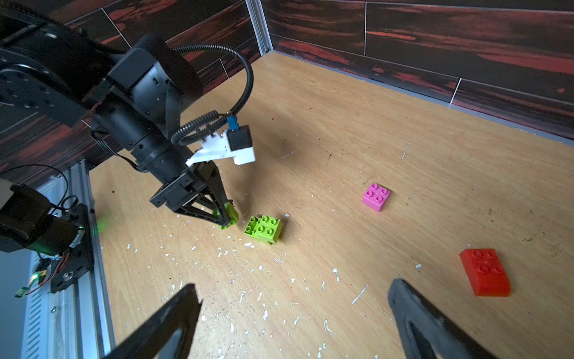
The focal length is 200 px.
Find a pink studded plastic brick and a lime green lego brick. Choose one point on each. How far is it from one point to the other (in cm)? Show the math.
Pink studded plastic brick: pixel (375, 196), depth: about 32.2 cm
Lime green lego brick: pixel (270, 226), depth: about 32.8 cm
Difference in the image plane: about 17.5 cm
Depth difference = 32.8 - 32.2 = 0.6 cm
Total distance = sqrt(difference in the image plane^2 + depth difference^2) = sqrt(17.5^2 + 0.6^2) = 17.5 cm
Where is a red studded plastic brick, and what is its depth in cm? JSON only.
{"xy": [483, 266], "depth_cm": 24.0}
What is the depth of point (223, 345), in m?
0.271
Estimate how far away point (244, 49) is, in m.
0.780
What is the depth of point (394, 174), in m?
0.360
